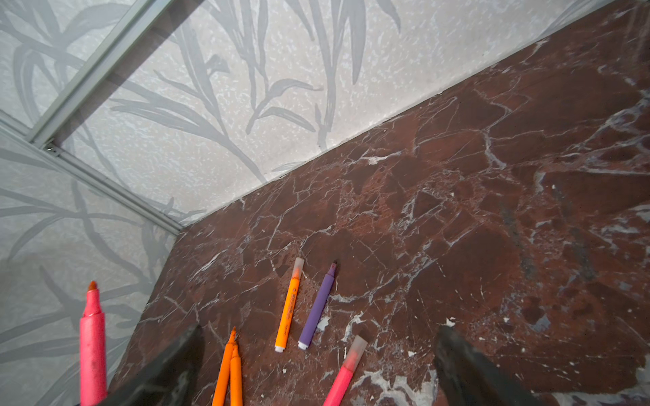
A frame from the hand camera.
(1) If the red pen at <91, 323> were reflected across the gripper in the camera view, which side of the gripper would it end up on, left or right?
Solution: right
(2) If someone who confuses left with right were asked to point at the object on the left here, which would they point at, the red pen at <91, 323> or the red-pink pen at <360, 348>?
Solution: the red-pink pen
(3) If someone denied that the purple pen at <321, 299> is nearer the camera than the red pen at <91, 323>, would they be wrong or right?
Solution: right
